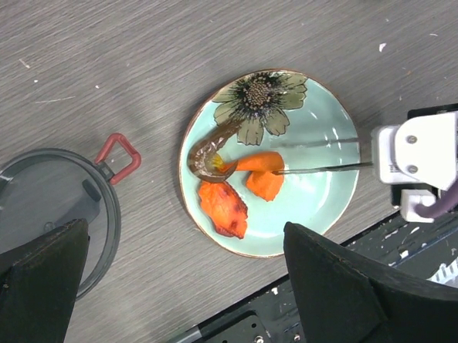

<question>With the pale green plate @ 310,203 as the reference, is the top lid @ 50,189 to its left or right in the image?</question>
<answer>Left</answer>
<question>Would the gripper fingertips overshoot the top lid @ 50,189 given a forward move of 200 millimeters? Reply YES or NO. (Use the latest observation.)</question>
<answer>YES</answer>
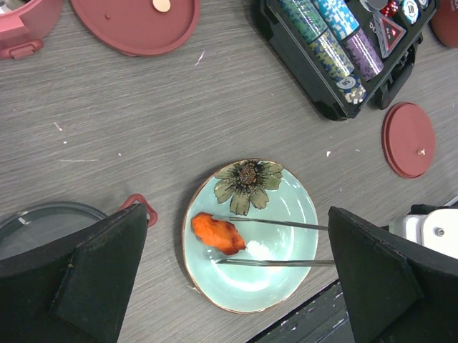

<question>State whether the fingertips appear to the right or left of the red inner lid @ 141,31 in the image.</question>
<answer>Right</answer>
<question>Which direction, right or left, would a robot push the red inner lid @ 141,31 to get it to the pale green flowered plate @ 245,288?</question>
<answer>Right</answer>
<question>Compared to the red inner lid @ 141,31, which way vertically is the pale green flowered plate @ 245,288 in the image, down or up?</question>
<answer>Down</answer>
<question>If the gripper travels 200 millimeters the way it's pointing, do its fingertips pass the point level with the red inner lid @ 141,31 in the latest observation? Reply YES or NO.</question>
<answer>NO</answer>
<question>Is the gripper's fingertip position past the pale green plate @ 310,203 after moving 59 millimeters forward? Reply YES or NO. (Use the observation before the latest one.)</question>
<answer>NO</answer>
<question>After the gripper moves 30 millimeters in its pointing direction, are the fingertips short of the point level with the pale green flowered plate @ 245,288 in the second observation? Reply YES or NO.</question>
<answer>YES</answer>
